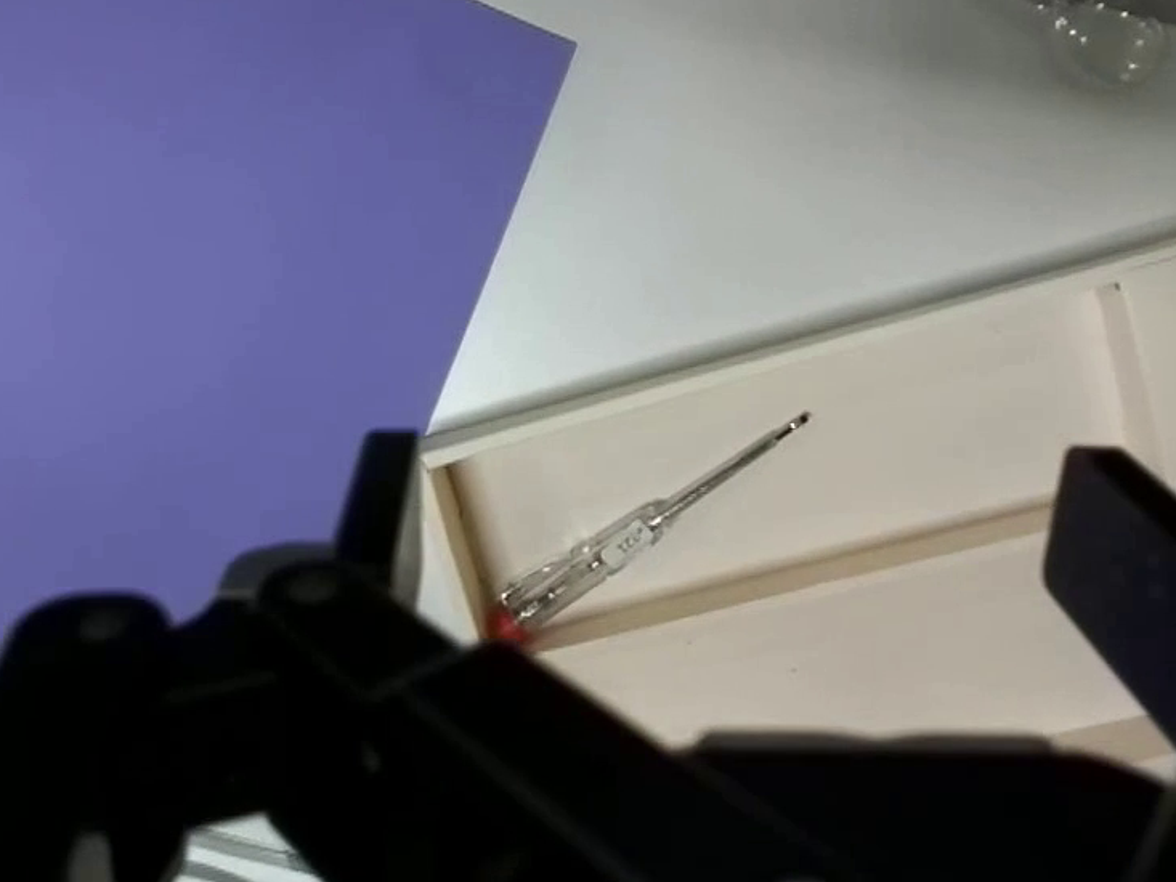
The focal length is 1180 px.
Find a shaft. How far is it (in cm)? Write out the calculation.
Position in the image: (737, 464)
Endpoints: (652, 522), (804, 412)
Span in pixels = √((804 − 652)² + (522 − 412)²) = 188 px
Actual span ≈ 7.0 cm
Distance from the camera = focal length × actual span ÷ span in pixels = 1180 × 7.0 ÷ 188 = 43.9 cm
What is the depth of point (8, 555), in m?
0.468
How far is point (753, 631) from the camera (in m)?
0.449
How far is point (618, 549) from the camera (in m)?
0.445
